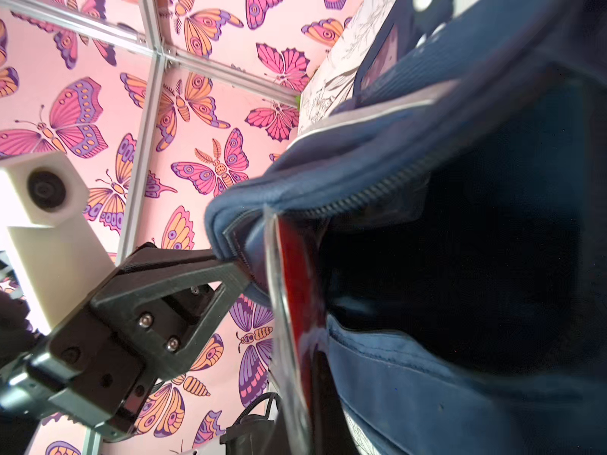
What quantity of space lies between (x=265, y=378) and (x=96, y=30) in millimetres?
934

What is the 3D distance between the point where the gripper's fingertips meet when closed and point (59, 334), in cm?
12.0

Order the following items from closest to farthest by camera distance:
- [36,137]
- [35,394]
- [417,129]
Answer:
[417,129]
[35,394]
[36,137]

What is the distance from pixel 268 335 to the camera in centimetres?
73.7

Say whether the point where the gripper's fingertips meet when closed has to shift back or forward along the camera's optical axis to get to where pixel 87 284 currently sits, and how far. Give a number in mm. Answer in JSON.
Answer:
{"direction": "forward", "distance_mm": 60}

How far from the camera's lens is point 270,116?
0.796m

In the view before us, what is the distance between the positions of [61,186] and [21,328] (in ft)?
0.351

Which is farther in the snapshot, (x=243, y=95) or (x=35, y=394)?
(x=243, y=95)

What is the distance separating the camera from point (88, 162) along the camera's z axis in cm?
61.7

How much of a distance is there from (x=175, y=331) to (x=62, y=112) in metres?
0.729

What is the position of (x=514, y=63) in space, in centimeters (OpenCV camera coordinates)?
(4.8, -3.5, 5.7)

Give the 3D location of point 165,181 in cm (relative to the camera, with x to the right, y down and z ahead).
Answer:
(-35.7, -11.2, 67.2)

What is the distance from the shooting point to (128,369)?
150mm

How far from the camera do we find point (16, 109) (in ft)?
1.894

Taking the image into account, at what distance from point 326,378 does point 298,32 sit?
2.301 feet

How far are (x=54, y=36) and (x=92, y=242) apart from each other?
771mm

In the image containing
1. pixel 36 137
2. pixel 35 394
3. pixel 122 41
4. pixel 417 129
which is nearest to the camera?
pixel 417 129

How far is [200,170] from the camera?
70.5 centimetres

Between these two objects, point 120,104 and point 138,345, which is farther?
point 120,104

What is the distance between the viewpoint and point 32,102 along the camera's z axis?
1.927 feet

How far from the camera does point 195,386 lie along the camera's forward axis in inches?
26.02

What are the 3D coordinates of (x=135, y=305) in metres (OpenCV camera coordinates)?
(-0.090, 0.039, 0.140)

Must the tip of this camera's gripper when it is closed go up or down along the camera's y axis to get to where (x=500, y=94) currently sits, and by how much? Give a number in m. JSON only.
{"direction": "up", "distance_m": 0.077}

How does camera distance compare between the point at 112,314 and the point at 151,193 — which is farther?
the point at 151,193

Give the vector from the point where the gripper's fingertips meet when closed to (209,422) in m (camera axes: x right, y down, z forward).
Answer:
(-0.238, 0.416, 0.572)

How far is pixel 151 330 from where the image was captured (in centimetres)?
14.8

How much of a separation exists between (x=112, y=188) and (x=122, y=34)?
36.1 centimetres
